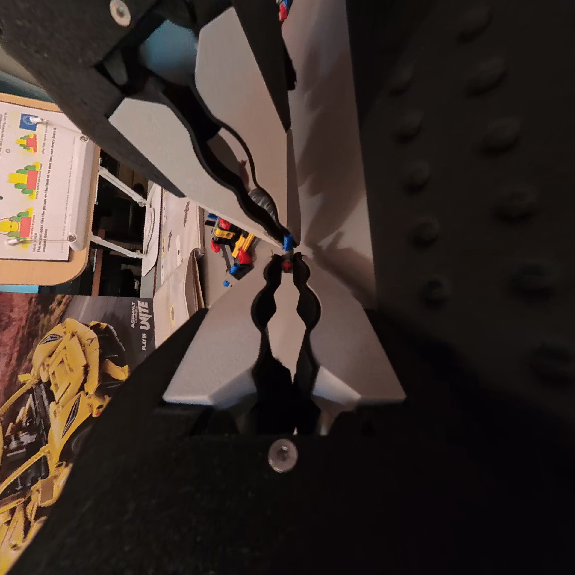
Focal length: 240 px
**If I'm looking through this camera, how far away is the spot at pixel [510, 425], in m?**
0.064 m

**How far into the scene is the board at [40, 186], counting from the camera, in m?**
0.417 m

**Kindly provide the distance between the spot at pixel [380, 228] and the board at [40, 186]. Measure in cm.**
58.2 cm

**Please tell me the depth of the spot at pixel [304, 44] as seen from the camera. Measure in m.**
0.182 m

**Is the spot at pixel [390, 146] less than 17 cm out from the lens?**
yes

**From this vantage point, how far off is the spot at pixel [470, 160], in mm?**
77 mm

